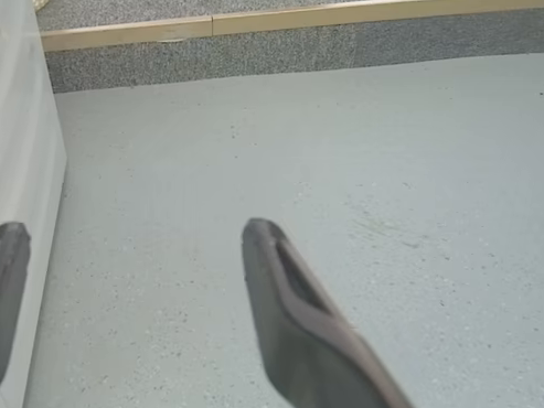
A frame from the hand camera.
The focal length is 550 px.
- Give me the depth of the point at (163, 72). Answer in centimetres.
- 95 centimetres, roughly.
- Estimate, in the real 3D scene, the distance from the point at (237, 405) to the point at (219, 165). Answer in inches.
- I get 14 inches.
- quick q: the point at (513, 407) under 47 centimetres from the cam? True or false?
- false
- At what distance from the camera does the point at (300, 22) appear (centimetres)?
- Roughly 95 centimetres.
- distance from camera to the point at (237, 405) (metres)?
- 0.56 metres, roughly.
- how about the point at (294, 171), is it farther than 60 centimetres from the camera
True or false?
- true
